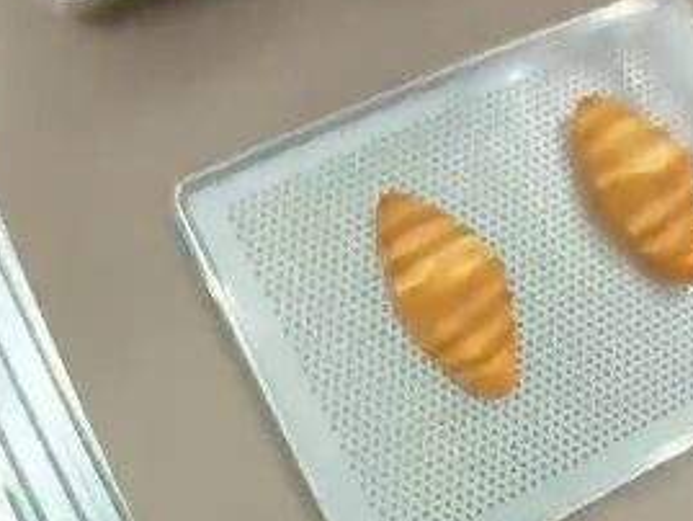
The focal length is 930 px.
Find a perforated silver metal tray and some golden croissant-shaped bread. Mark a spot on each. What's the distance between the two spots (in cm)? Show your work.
Perforated silver metal tray: pixel (428, 475), depth ~ 60.1 cm
Golden croissant-shaped bread: pixel (446, 282), depth ~ 56.5 cm
Difference in the image plane ~ 12.1 cm
Depth difference = 60.1 - 56.5 = 3.6 cm
Distance = sqrt(difference in the image plane**2 + depth difference**2) = sqrt(12.1**2 + 3.6**2) = 12.6 cm
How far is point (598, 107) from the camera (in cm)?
60.4
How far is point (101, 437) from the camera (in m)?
0.581
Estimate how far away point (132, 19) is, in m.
0.607
